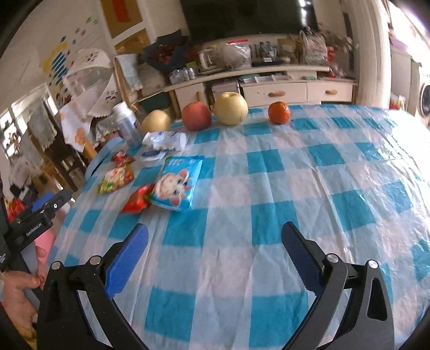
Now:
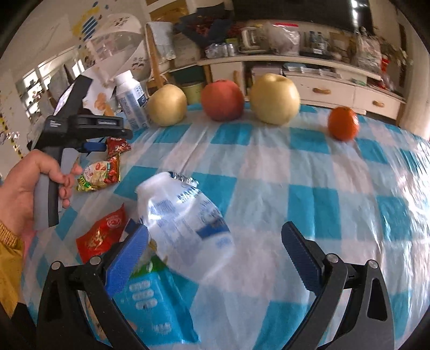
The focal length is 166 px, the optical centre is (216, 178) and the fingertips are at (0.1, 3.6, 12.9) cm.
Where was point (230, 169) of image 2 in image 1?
[210, 154]
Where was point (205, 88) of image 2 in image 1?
[183, 109]
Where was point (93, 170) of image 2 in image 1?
[112, 174]
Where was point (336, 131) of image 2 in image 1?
[274, 119]
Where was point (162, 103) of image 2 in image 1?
[154, 124]
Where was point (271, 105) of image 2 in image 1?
[228, 113]
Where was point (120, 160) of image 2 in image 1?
[130, 167]
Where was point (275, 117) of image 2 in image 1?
[232, 120]
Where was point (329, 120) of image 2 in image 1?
[268, 113]
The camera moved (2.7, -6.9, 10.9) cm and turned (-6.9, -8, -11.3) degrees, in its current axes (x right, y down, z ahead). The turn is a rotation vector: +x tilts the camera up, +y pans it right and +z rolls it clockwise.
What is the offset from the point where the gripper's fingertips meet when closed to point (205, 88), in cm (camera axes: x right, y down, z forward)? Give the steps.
In image 1: (183, 109)
Lens distortion: too large to triangulate
Depth ≈ 24.9 cm
Right of the camera ≈ -1.8 cm
Down from the camera ≈ -15.1 cm
From the fingertips = (right, down, depth) - fingertips = (-1.8, -15.1, 24.9) - (0.1, 3.6, 12.9) = (-1.9, -18.7, 12.0) cm
Between the fingers? no
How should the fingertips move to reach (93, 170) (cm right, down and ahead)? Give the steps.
In image 1: (112, 174)
Lens distortion: too large to triangulate
Depth ≈ 20.4 cm
Right of the camera ≈ -19.0 cm
Down from the camera ≈ -1.1 cm
From the fingertips = (right, down, depth) - fingertips = (-19.0, -1.1, 20.4) - (0.1, 3.6, 12.9) = (-19.1, -4.7, 7.5) cm
Between the fingers? no
